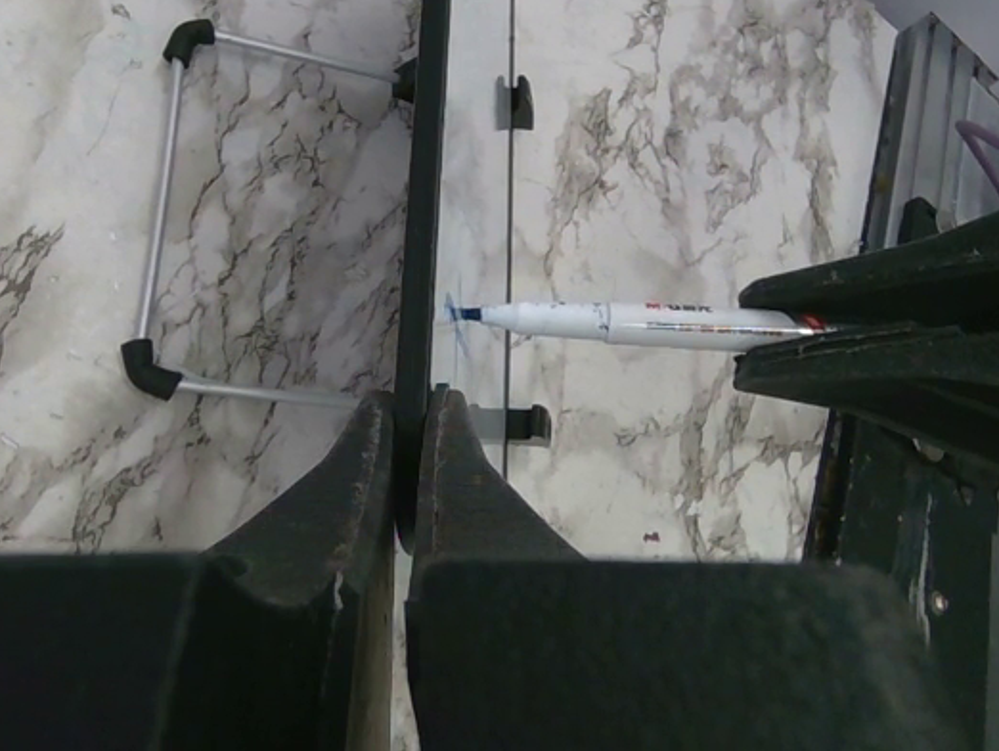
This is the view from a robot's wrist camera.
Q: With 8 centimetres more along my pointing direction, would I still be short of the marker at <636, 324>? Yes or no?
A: no
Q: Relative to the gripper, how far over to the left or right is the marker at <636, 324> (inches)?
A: From here, 1.9 inches right.
